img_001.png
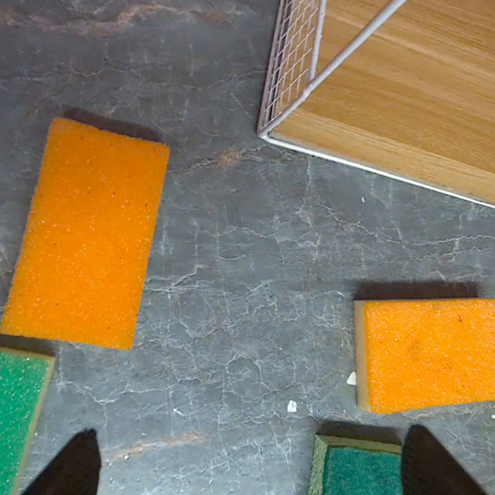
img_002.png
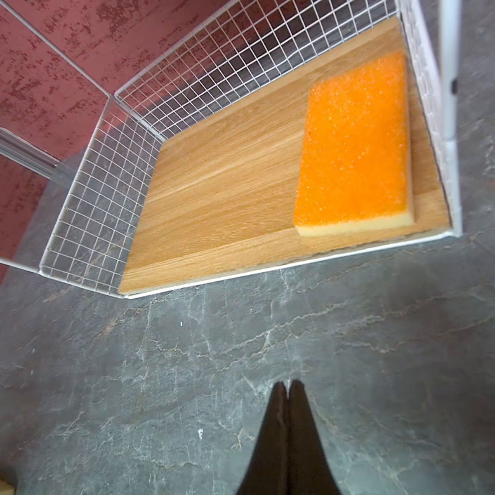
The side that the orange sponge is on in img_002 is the right.
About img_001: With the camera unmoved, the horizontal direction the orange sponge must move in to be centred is right.
